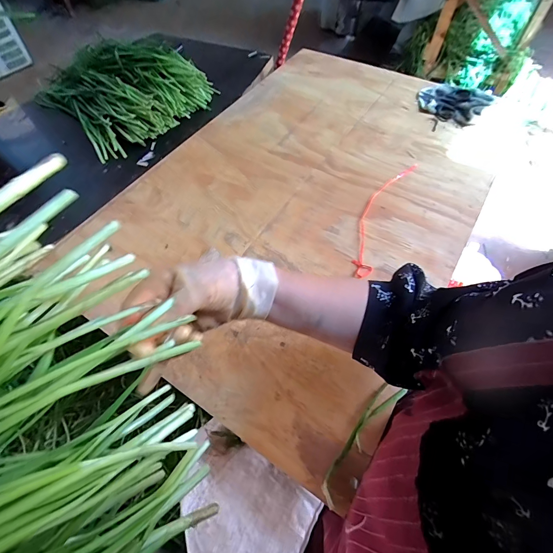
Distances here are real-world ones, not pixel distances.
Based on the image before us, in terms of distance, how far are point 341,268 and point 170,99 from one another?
584 mm

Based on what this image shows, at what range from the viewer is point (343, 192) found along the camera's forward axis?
61.3cm

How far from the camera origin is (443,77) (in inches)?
77.64

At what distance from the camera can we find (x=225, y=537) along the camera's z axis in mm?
374

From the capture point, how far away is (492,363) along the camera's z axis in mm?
200

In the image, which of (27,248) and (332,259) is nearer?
(27,248)

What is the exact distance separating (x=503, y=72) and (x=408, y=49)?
1.929ft

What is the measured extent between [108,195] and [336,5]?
204.3 cm

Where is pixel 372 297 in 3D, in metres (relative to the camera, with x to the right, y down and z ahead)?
(0.100, 0.022, 0.325)

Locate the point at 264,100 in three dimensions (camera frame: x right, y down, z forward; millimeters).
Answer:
(-29, -446, 789)

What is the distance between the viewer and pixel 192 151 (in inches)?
27.05

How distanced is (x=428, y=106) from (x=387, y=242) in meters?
0.465

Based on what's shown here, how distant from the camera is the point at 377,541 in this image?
0.782 ft

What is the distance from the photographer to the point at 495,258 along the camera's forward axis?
1.217 m

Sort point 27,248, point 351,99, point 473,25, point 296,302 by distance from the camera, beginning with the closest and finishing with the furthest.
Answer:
1. point 27,248
2. point 296,302
3. point 351,99
4. point 473,25

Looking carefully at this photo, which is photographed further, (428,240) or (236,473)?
(428,240)

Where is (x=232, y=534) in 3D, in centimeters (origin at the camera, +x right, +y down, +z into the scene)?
(-5.3, 30.8, 37.2)

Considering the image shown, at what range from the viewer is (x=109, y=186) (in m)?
0.667

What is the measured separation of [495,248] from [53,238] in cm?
143.4

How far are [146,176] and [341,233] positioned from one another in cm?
42.2

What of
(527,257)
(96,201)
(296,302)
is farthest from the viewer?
(527,257)

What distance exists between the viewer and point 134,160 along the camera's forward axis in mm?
706

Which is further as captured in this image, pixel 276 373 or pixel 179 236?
pixel 179 236
